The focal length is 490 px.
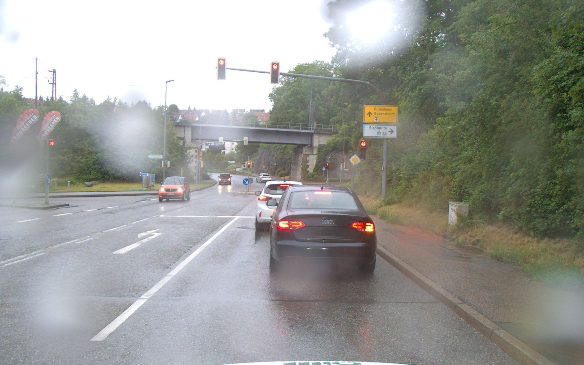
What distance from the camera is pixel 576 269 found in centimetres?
733

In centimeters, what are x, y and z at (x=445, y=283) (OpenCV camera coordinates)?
(207, 139, 683)

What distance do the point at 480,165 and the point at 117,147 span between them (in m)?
55.8

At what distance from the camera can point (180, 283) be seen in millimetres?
7217

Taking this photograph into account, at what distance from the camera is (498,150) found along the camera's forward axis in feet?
40.3

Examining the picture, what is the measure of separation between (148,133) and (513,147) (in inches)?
2356

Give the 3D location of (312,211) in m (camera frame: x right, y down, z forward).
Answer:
(0.24, 0.47, 7.48)

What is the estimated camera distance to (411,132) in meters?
22.9

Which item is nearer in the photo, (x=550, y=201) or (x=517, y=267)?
(x=517, y=267)

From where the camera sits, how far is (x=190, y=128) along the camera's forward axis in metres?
77.9

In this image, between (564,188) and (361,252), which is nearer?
(361,252)

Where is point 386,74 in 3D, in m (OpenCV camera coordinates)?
(6.37, -7.15, 35.03)

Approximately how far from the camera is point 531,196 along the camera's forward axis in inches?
407

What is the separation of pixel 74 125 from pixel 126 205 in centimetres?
4011

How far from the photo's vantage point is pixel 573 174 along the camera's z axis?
920 centimetres

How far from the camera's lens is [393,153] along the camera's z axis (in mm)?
25847

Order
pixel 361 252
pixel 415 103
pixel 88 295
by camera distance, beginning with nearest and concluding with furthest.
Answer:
pixel 88 295 → pixel 361 252 → pixel 415 103

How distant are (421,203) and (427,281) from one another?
40.7 feet

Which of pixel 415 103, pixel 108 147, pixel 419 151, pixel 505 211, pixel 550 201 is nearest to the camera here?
pixel 550 201

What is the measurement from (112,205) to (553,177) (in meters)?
22.8

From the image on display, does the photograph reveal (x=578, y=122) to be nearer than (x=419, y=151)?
Yes

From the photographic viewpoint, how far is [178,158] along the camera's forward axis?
6590 centimetres

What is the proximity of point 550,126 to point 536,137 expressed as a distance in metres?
0.47
